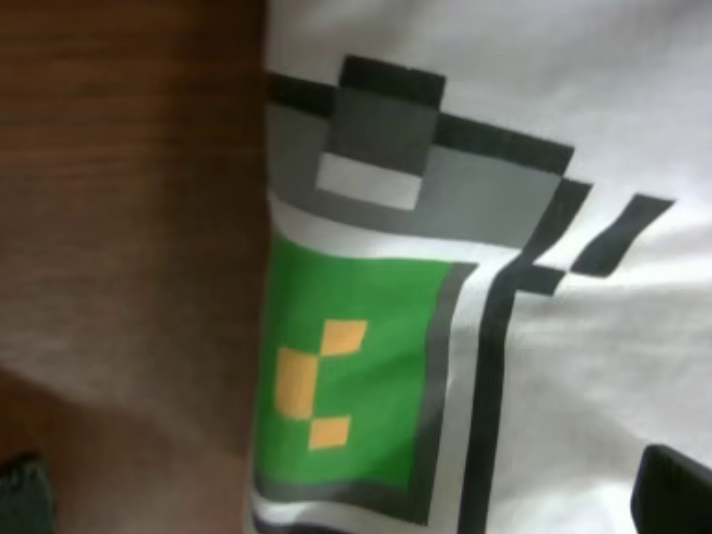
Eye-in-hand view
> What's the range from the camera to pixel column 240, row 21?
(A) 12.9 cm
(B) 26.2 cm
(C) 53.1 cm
A
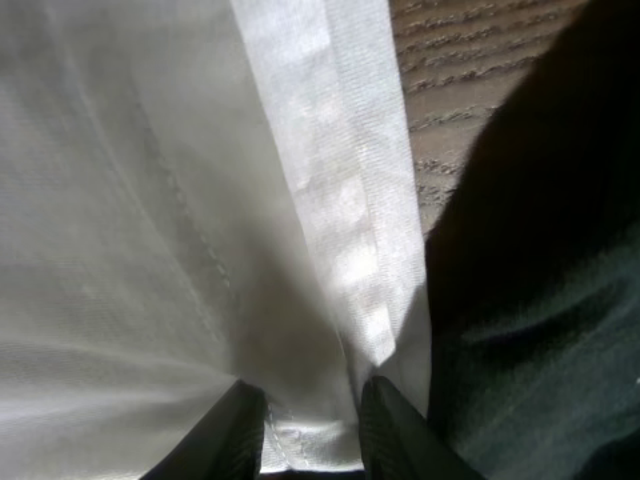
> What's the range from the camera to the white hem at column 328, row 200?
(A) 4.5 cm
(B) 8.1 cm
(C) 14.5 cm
B
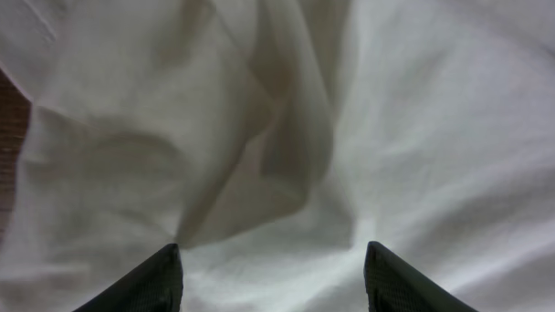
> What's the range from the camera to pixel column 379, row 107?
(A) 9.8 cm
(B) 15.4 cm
A
